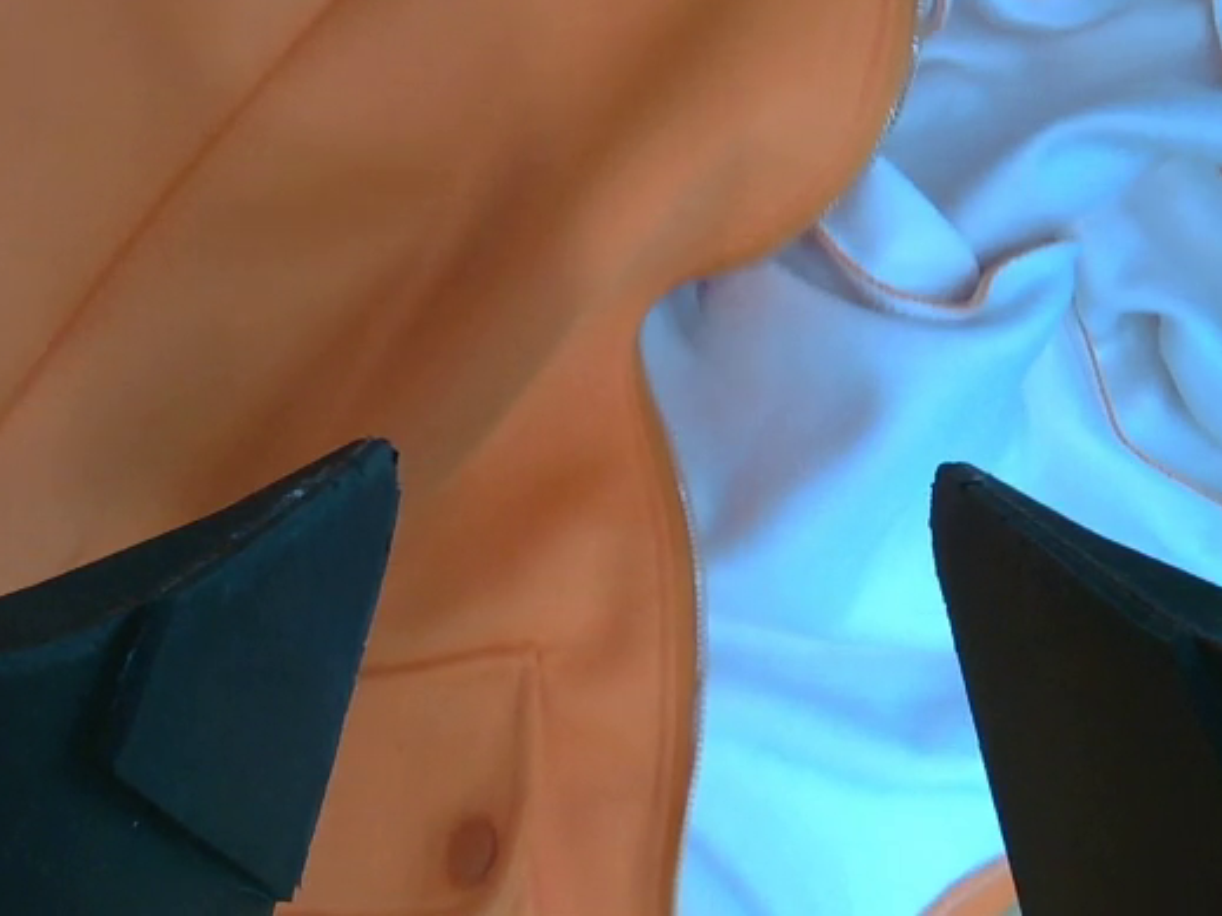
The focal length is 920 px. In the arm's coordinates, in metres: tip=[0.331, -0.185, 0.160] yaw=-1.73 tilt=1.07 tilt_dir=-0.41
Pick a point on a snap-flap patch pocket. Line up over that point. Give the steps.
Snap-flap patch pocket: pixel (422, 820)
Where the gripper would land: (503, 474)
Error right in the picture ≈ -0.013 m
Error up in the picture ≈ -0.090 m
Picture right, in the arm's axes = (cos(yaw), sin(yaw)) = (cos(-1.73), sin(-1.73)) = (-0.159, -0.987)
Picture up, in the arm's axes = (-sin(yaw), cos(yaw)) = (0.987, -0.159)
Move = error right × picture right + error up × picture up = -0.013 × (-0.159, -0.987) + (-0.090) × (0.987, -0.159) = (-0.087, 0.027) m
Goal = tip + move = (0.331, -0.185) + (-0.087, 0.027) = (0.244, -0.158) m
Distance to move = √((-0.087)² + 0.027²) = 0.091 m
Lined up to begin with (within 0.02 m)? 0.091 ≥ 0.02, so no
